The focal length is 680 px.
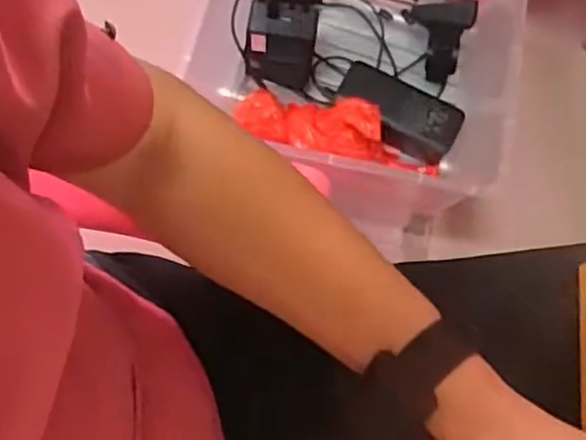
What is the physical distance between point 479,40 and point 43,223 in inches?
26.28

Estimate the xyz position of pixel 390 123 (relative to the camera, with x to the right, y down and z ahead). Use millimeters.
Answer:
(101, -101, 702)

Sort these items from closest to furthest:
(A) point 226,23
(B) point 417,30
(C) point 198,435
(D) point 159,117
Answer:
1. (D) point 159,117
2. (C) point 198,435
3. (A) point 226,23
4. (B) point 417,30

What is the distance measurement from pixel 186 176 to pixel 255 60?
403 millimetres

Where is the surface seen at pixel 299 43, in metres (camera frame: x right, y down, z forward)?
(0.007, -0.185, 0.700)

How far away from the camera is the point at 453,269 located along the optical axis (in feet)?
1.678

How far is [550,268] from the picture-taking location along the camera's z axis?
0.492 metres

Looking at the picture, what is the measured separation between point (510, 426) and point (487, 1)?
0.581 metres

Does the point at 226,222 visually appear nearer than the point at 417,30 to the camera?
Yes

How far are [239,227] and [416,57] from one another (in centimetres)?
49.4

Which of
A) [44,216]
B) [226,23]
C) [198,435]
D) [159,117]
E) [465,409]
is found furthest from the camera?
[226,23]

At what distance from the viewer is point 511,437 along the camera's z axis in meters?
0.290

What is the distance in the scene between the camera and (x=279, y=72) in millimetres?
734

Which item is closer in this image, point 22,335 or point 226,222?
point 22,335

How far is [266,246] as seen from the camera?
0.347 m

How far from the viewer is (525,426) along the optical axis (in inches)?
11.54

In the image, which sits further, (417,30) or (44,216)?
(417,30)

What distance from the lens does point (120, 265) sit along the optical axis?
0.516 m

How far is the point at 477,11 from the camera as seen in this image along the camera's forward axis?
0.763 meters

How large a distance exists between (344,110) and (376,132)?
0.041m

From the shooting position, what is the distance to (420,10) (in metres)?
0.773

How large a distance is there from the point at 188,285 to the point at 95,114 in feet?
0.718

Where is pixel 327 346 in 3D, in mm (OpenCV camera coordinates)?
(17, 63, 348)
